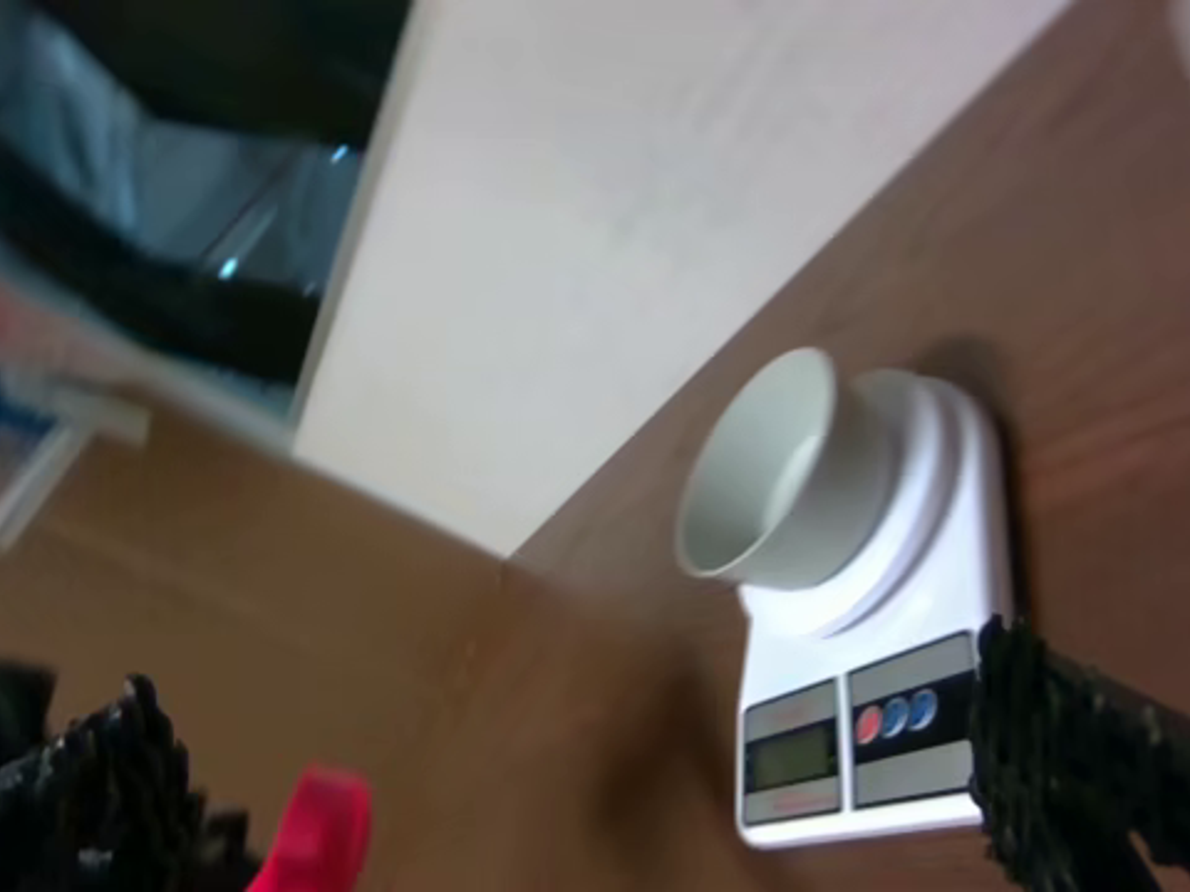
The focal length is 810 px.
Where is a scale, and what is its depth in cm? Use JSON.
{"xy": [856, 754], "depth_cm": 32.4}
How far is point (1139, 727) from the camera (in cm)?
6.8
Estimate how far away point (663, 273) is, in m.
0.721
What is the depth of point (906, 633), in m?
0.322
